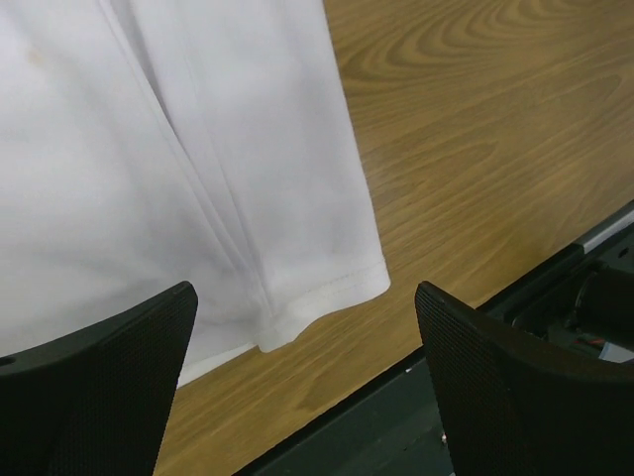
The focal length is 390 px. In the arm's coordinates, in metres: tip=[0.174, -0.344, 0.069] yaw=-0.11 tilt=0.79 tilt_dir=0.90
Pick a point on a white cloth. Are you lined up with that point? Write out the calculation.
White cloth: pixel (176, 139)
Where the gripper would land, going straight down: (254, 256)
Offset right in the picture ≈ -0.034 m
Offset up in the picture ≈ 0.058 m
Picture right, in the arm's axes = (cos(yaw), sin(yaw)) = (cos(-0.11), sin(-0.11)) = (0.994, -0.110)
Picture up, in the arm's axes = (-sin(yaw), cos(yaw)) = (0.110, 0.994)
Move = offset right * picture right + offset up * picture up = -0.034 * (0.994, -0.110) + 0.058 * (0.110, 0.994) = (-0.027, 0.061) m
New position = tip + move = (0.174, -0.344) + (-0.027, 0.061) = (0.147, -0.283) m
Length of the move = sqrt((-0.027)^2 + 0.061^2) = 0.067 m
Lined up (within 0.02 m)? 0.067 >= 0.02, so no
